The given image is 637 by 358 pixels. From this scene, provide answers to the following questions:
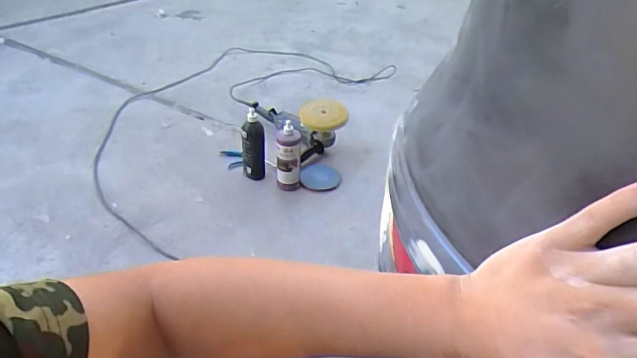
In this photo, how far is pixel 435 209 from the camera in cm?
35.7

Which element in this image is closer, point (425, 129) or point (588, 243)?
point (588, 243)

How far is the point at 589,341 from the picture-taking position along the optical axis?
0.216m

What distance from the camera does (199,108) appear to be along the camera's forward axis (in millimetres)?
1872

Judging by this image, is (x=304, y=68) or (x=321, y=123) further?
(x=304, y=68)

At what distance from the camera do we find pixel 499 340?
251mm

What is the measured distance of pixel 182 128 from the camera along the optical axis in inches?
67.58

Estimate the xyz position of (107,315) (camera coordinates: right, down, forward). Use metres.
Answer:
(-0.146, 0.094, 0.299)

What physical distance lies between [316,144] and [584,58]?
1.339 m

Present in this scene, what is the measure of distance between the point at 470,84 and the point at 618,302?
0.611 ft

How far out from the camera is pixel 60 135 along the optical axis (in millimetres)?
1710

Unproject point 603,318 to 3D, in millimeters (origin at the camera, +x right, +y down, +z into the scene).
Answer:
(141, 69, 214)

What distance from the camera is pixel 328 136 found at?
1548 millimetres

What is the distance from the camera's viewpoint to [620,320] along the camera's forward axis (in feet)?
0.687

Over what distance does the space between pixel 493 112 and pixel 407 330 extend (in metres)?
0.160

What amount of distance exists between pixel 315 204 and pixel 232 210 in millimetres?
264

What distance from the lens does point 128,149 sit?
161.6cm

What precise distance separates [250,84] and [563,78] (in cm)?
181.9

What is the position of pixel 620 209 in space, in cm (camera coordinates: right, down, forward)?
(15.0, 1.5, 21.5)

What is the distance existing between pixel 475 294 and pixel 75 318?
0.852 feet

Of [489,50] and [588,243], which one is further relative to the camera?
[489,50]

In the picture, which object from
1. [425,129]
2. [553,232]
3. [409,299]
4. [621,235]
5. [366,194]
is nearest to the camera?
[621,235]

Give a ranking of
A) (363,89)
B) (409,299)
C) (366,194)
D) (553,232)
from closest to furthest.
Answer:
(553,232) → (409,299) → (366,194) → (363,89)
